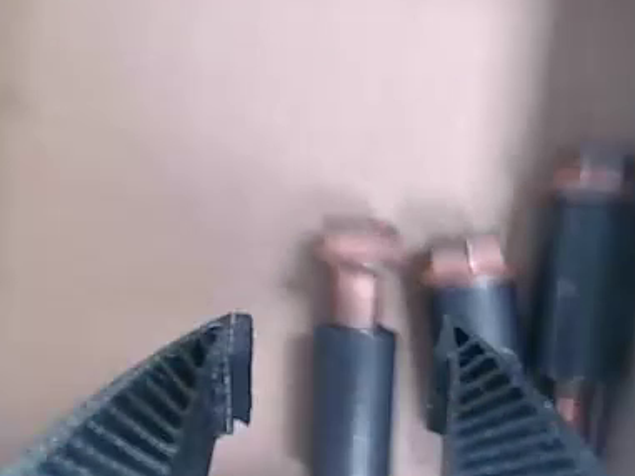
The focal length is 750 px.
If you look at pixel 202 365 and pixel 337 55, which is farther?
pixel 337 55

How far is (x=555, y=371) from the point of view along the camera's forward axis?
0.147m

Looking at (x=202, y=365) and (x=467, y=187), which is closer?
(x=202, y=365)

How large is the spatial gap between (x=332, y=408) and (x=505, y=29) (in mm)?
90

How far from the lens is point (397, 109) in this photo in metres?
0.168

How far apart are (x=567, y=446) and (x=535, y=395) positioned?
0.012m

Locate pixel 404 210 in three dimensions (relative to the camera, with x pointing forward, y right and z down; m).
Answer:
(0.168, 0.019, -0.006)

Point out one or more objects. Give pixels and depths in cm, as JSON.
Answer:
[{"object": "black sleeve", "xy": [352, 410], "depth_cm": 15.3}]

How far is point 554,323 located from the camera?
0.148 meters

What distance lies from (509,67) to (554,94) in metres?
0.011

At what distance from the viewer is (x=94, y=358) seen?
17.7 centimetres

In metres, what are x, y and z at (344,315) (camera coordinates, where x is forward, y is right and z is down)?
(0.157, 0.006, 0.016)

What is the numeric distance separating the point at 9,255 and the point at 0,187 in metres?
0.017

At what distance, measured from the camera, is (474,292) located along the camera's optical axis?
0.488 ft

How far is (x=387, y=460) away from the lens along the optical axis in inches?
6.15

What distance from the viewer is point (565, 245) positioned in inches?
5.79

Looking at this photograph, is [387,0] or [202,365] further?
[387,0]

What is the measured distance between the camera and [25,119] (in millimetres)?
181
